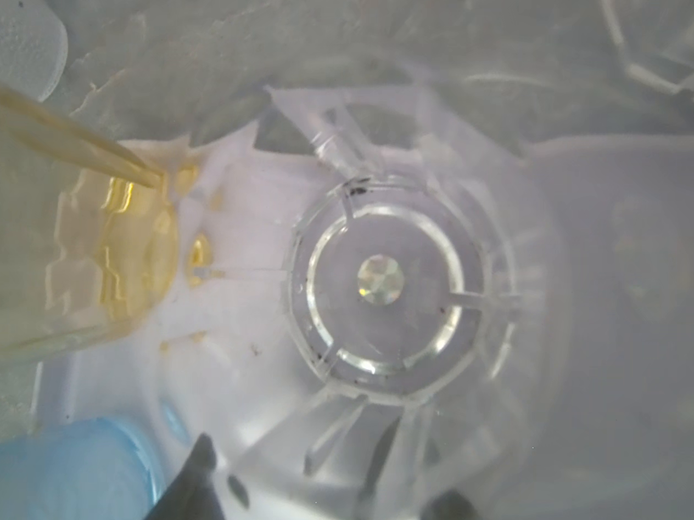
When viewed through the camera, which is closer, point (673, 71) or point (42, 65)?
point (673, 71)

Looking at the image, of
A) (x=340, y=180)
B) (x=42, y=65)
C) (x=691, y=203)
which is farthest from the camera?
(x=42, y=65)

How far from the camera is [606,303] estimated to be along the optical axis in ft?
0.312

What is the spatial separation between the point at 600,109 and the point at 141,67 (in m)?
0.172

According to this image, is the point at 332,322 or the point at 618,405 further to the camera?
the point at 332,322

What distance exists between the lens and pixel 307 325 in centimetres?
12.0

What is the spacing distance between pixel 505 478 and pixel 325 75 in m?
0.124

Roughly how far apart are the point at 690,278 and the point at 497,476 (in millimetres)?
63

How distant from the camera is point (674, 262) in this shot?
3.60 inches

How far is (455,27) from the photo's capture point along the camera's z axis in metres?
0.112

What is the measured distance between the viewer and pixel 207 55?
14.3 cm

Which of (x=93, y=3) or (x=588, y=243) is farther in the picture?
(x=93, y=3)

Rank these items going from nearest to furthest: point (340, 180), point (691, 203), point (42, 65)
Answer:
point (691, 203), point (340, 180), point (42, 65)

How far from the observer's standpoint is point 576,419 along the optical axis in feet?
0.316

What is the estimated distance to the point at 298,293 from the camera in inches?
4.76

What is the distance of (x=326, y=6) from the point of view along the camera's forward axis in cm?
12.6

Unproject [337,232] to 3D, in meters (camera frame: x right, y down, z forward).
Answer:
(-0.004, -0.008, 0.117)

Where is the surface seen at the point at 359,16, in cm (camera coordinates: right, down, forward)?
(0.3, -7.7, 12.2)

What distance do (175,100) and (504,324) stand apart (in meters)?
0.145

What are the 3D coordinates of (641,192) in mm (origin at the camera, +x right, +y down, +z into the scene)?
(69, -15, 94)

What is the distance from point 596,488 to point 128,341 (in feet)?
0.519

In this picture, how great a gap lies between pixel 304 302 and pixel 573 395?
0.075 metres

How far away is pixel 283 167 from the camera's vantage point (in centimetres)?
12.5
